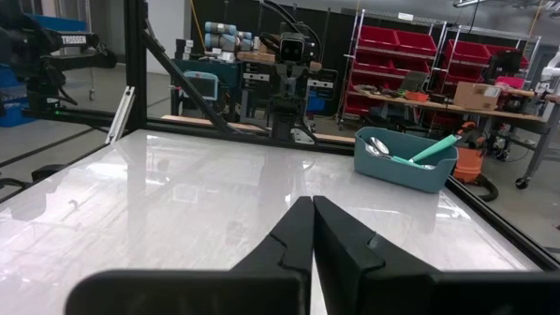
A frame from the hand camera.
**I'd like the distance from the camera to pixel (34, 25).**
22.0 in.

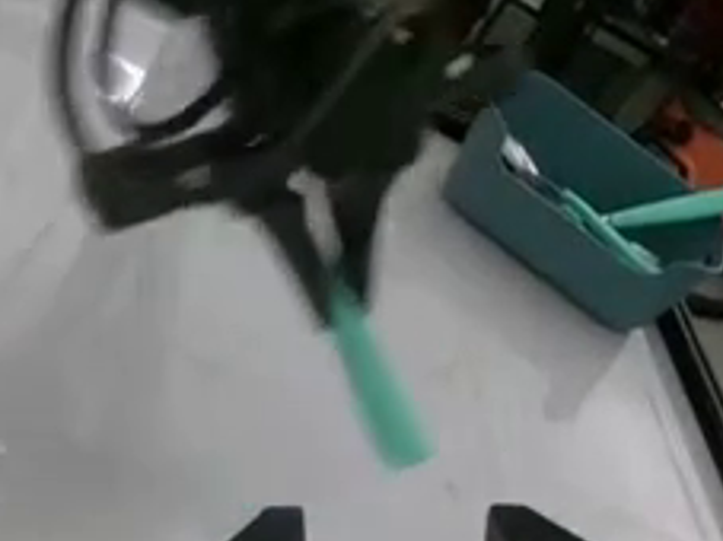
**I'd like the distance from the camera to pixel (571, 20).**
121.4 in.

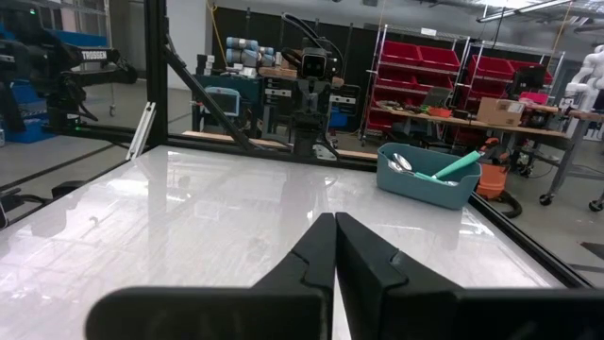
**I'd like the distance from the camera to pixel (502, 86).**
142.3 in.

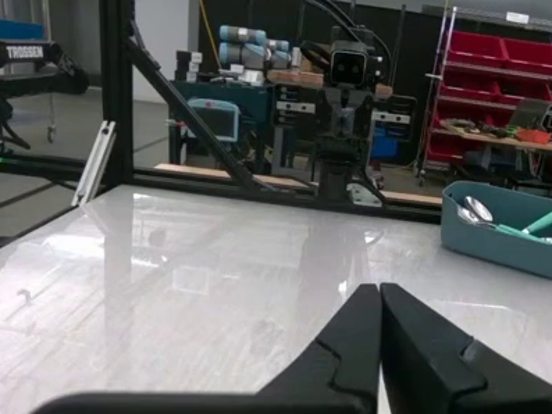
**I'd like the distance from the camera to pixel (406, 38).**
143.5 in.

